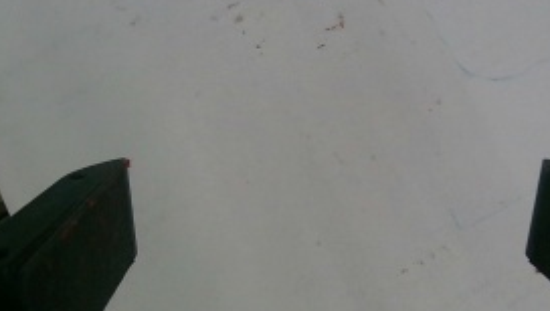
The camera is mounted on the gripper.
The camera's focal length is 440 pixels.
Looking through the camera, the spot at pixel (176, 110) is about 29 centimeters away.
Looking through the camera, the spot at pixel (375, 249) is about 28 centimeters away.
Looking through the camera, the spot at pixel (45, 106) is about 29 centimeters away.
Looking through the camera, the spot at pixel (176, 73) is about 29 centimeters away.
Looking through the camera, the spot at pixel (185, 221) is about 28 centimeters away.
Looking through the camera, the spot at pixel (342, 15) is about 29 centimeters away.
